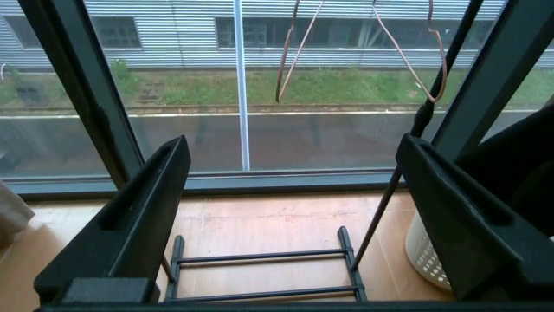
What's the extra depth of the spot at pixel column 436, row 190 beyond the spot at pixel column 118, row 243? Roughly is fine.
3 cm
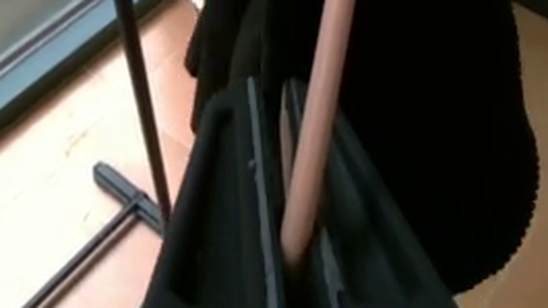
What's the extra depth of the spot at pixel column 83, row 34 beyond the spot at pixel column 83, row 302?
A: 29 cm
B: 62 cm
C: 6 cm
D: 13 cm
A
